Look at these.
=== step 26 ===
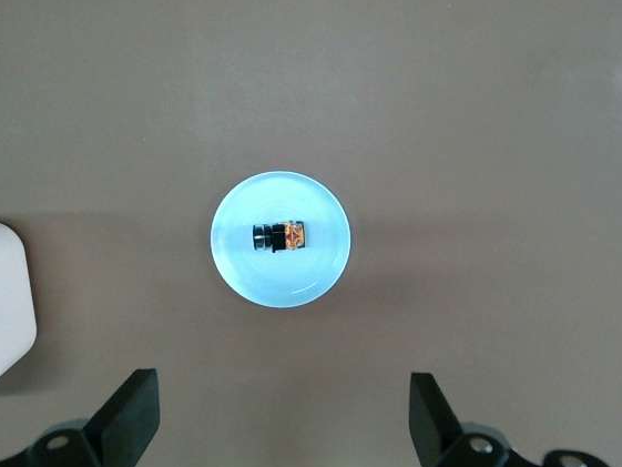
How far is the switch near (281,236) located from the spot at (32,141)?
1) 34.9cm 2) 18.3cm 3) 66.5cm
1
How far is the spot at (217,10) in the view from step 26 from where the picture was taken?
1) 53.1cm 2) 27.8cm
1
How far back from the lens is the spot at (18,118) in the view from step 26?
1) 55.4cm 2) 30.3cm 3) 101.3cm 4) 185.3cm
1
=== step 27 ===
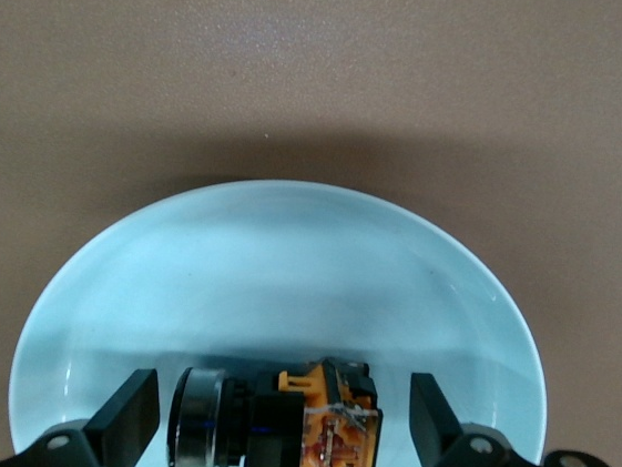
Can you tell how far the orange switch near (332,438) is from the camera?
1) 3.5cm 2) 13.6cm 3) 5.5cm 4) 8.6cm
2
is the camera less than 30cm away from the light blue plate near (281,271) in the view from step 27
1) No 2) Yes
2
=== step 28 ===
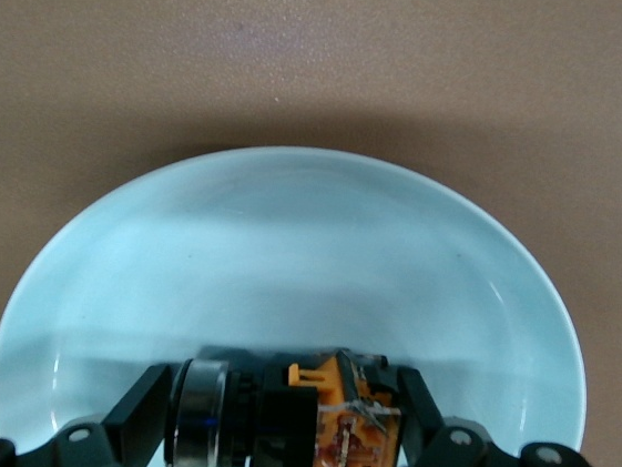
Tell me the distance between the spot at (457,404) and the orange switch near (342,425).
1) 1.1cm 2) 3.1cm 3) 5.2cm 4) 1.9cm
3
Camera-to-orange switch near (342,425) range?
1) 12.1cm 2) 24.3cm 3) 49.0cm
1
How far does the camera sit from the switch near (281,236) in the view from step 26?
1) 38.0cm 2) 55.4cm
2
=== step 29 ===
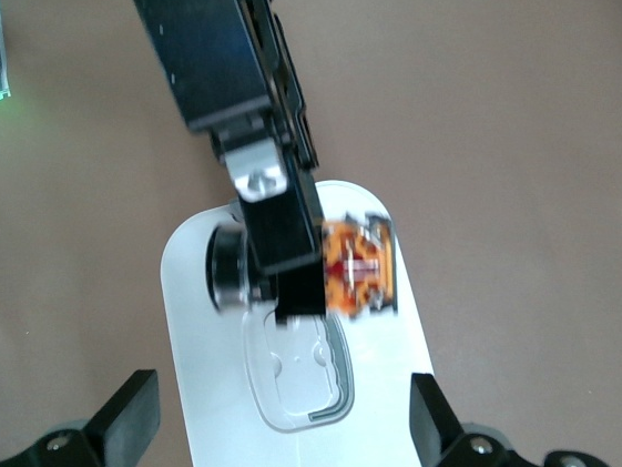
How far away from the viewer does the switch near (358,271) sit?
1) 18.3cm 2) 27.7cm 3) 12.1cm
2
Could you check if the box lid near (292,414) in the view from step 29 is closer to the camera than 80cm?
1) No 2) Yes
2
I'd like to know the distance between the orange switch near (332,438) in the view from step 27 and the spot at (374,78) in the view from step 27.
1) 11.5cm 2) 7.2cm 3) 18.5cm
1
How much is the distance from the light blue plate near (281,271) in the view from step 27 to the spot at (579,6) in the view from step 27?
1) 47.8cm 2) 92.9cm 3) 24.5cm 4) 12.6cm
4
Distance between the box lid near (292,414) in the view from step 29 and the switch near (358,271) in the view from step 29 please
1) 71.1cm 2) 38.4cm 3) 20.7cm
3
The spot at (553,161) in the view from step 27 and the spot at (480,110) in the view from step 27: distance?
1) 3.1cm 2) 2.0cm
1
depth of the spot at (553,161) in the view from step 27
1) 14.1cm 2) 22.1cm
1
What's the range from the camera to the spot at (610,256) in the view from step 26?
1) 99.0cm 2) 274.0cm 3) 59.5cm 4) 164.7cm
3
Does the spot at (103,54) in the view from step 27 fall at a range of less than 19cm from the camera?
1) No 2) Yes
2
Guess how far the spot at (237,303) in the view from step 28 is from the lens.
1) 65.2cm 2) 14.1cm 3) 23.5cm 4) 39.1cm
2
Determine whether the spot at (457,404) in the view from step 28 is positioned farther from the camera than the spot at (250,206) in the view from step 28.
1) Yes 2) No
1
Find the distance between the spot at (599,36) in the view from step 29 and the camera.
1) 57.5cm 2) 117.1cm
1
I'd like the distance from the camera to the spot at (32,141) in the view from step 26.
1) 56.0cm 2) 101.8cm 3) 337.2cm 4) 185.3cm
1
